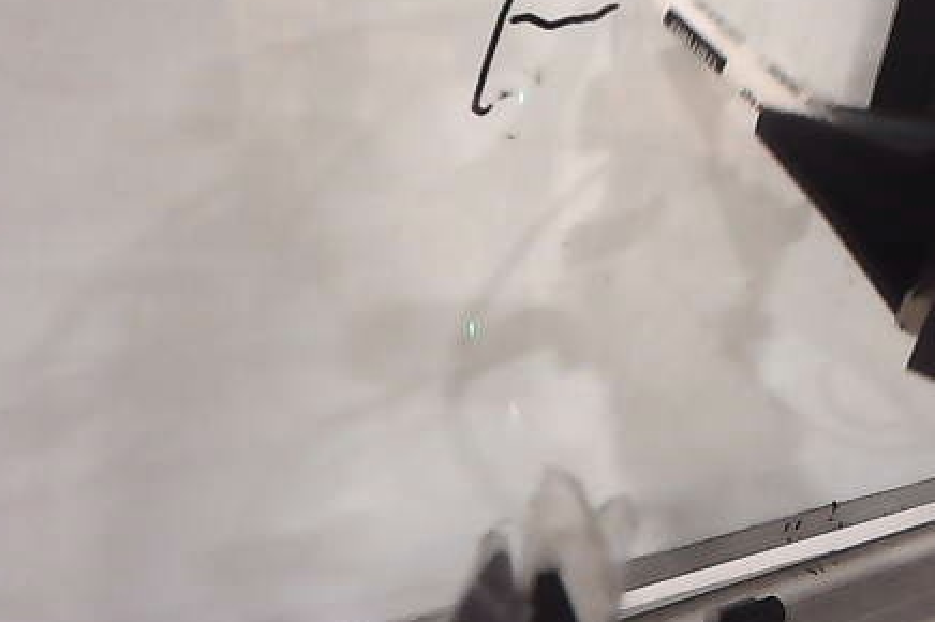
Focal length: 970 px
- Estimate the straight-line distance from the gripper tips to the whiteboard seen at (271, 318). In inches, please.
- approx. 9.7 inches
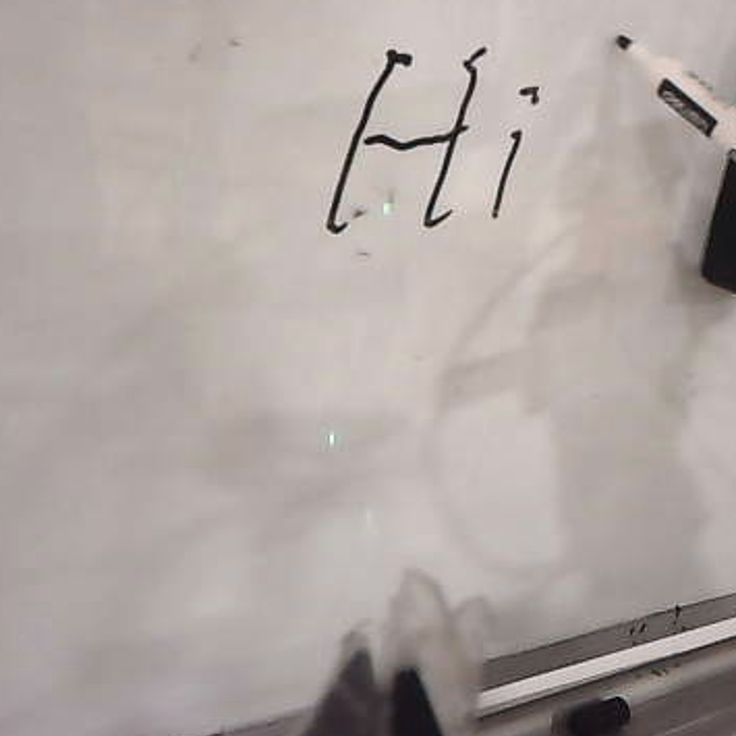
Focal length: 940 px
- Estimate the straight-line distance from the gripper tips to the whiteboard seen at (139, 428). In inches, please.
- approx. 9.7 inches
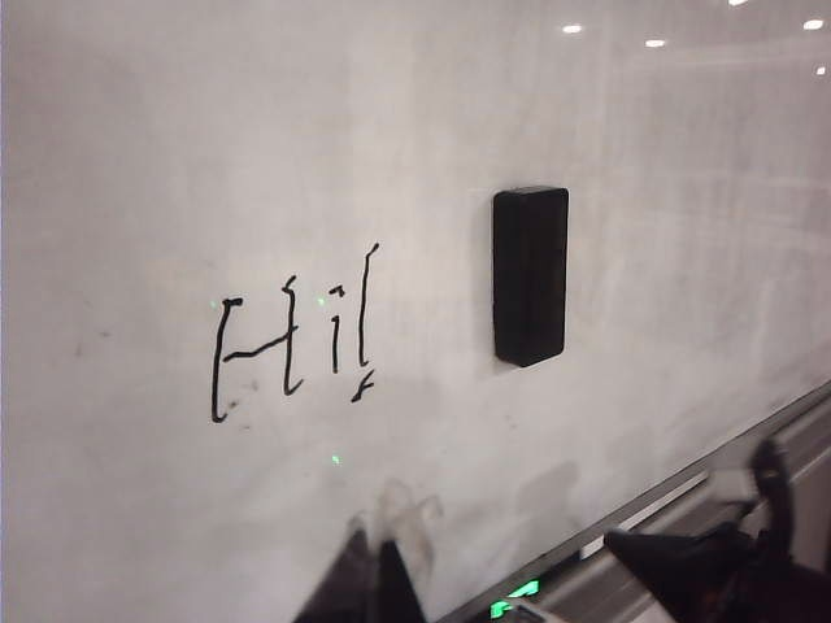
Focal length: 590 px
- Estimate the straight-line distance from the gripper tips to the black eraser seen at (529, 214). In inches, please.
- approx. 12.9 inches
